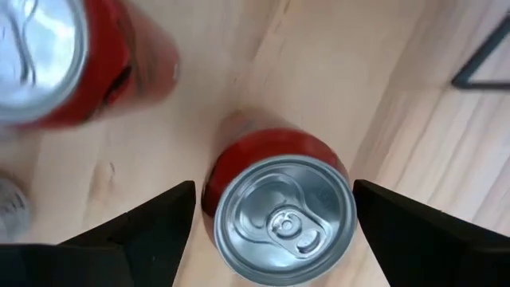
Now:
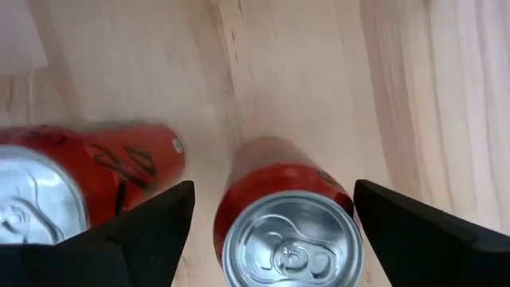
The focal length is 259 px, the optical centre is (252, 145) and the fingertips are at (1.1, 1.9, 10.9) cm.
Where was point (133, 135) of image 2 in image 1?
[153, 32]
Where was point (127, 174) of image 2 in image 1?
[135, 63]
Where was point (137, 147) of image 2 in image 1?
[151, 45]
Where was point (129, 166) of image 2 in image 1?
[140, 56]
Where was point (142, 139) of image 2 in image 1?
[155, 40]
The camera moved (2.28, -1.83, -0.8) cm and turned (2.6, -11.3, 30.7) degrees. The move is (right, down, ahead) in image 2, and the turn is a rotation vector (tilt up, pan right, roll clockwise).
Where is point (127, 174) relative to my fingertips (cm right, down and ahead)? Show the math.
Same point in image 1: (135, 63)
Lens distortion: small
Corrected for the turn = (135, 63) rotated by (-2.6, 11.3, -30.7) degrees = (171, 133)
Shift in x = 171 - 127 = 44 px
Pixels from centre = 171 - 252 = -81 px
Depth = (focal length · move right - pixels from centre · move ahead) / shift = (259 · 2.28 - (-81) · (-0.8)) / 44 = (590.52 - 64.8) / 44 = 525.72 / 44 = 11.9 cm
Right of the camera = (x - centre x) · depth / focal length = (127 - 252) · 11.9 / 259 = -5.7 cm
Down from the camera = (y - centre y) · depth / focal length = (174 - 145) · 11.9 / 259 = 1.3 cm
Offset = (right, down, depth) - fingertips = (-5.7, 1.3, 11.9) - (1.1, 1.9, 10.9) = (-6.8, -0.6, 1.0) cm
Would the fingertips close on that exact spot? no
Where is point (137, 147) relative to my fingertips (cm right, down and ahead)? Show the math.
Same point in image 1: (151, 45)
Lens distortion: small
Corrected for the turn = (151, 45) rotated by (-2.6, 11.3, -30.7) degrees = (175, 111)
Shift in x = 175 - 137 = 38 px
Pixels from centre = 175 - 252 = -77 px
Depth = (focal length · move right - pixels from centre · move ahead) / shift = (259 · 2.28 - (-77) · (-0.8)) / 38 = (590.52 - 61.6) / 38 = 528.92 / 38 = 13.9 cm
Right of the camera = (x - centre x) · depth / focal length = (137 - 252) · 13.9 / 259 = -6.2 cm
Down from the camera = (y - centre y) · depth / focal length = (147 - 145) · 13.9 / 259 = 0.1 cm
Offset = (right, down, depth) - fingertips = (-6.2, 0.1, 13.9) - (1.1, 1.9, 10.9) = (-7.3, -1.8, 3.0) cm
Would the fingertips close on that exact spot? no
